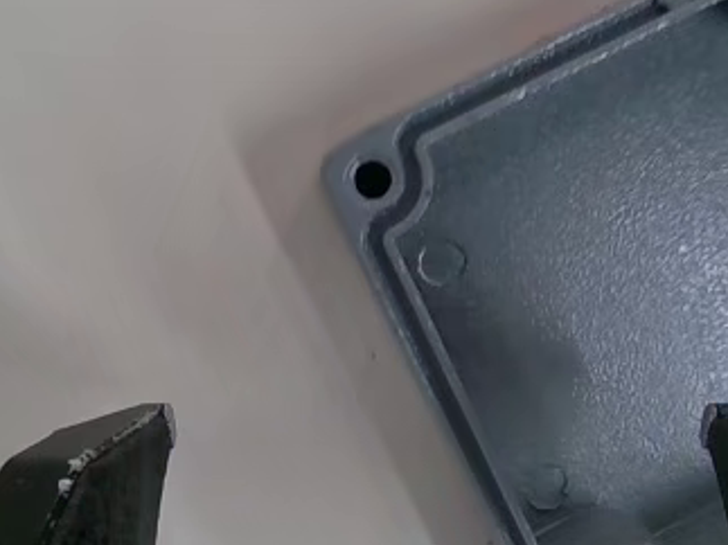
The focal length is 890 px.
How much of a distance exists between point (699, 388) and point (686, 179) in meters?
0.028

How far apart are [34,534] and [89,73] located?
0.064 metres

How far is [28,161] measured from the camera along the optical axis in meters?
0.112

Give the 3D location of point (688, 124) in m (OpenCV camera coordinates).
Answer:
(0.041, -0.019, 0.114)

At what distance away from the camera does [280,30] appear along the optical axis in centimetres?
11.2

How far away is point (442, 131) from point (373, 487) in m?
0.047

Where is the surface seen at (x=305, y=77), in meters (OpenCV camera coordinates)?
(-0.007, -0.024, 0.112)

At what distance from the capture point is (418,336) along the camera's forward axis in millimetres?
107

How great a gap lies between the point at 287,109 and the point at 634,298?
5.1 centimetres

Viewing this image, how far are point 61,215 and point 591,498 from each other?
0.079 meters

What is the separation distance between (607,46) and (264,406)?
60 millimetres

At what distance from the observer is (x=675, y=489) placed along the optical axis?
11.9 centimetres

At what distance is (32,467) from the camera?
74 millimetres

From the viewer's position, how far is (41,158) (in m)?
0.112

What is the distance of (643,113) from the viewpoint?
0.113 metres

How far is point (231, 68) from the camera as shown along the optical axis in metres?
0.112

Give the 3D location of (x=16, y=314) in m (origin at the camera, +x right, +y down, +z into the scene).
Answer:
(-0.044, 0.005, 0.113)

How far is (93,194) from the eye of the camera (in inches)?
4.44
